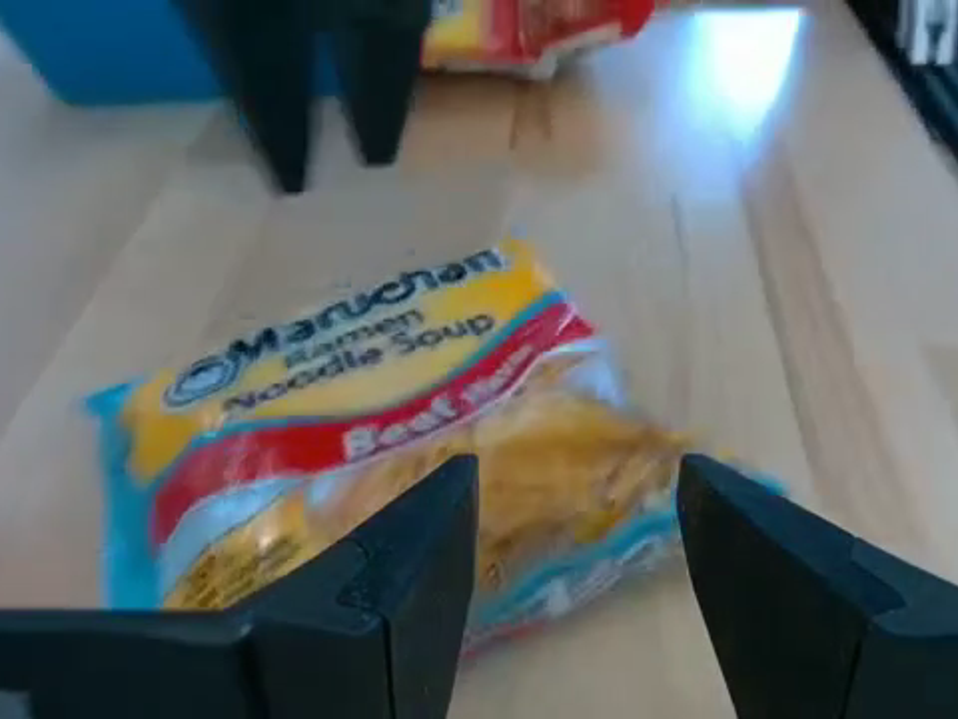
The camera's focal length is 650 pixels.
> What is the remaining forward travel for the fingers to reach the packet located at (268, 440)? A rough figure will do.
4 centimetres
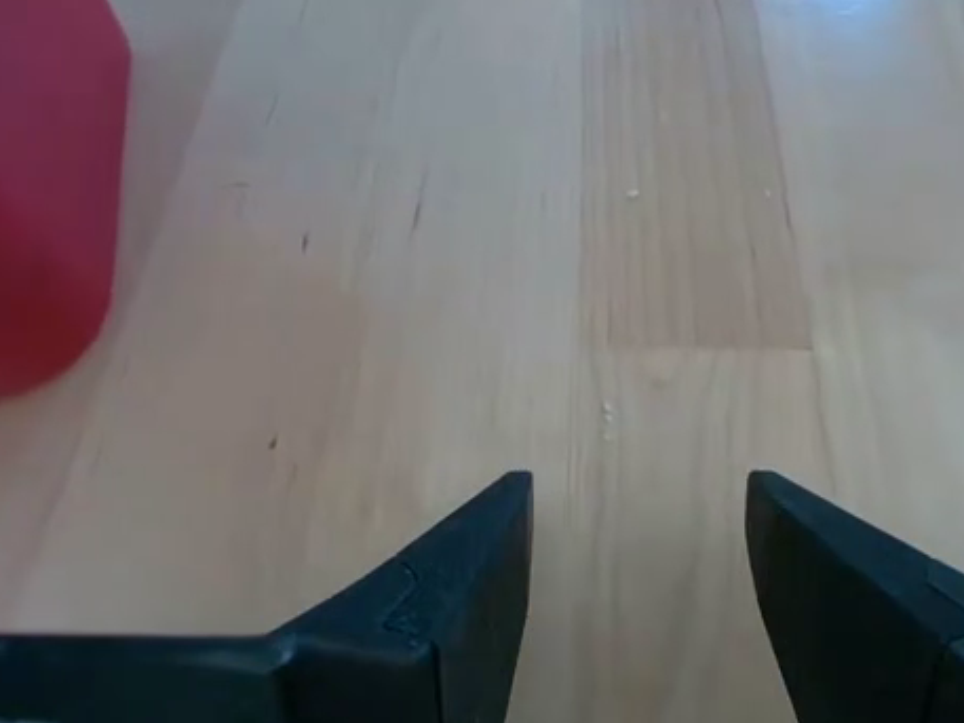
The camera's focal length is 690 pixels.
> What is the remaining forward travel for the fingers to reach the red bin located at (11, 57)? A rough figure will do.
4 centimetres
